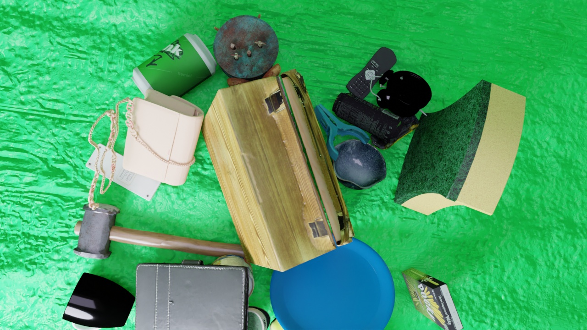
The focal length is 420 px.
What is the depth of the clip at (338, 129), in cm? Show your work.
Edges: (314, 108), (338, 154)
Physical span ~ 10.0 cm
Span in pixels = sqrt((338 - 314)**2 + (154 - 108)**2) = 52 px
Depth = focal length * physical span / span in pixels = 420 * 10.0 / 52 = 80.8 cm
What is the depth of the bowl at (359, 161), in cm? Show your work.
Edges: (333, 165), (386, 165)
Physical span ~ 10.1 cm
Span in pixels = 386 - 333 = 53 px
Depth = focal length * physical span / span in pixels = 420 * 10.1 / 53 = 80.0 cm
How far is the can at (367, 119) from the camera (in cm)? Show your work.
Edges: (334, 100), (399, 133)
Physical span ~ 13.9 cm
Span in pixels = sqrt((399 - 334)**2 + (133 - 100)**2) = 73 px
Depth = focal length * physical span / span in pixels = 420 * 13.9 / 73 = 80.0 cm
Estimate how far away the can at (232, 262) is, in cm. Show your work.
Edges: (216, 259), (252, 291)
Physical span ~ 9.0 cm
Span in pixels = sqrt((252 - 216)**2 + (291 - 259)**2) = 48 px
Depth = focal length * physical span / span in pixels = 420 * 9.0 / 48 = 78.8 cm
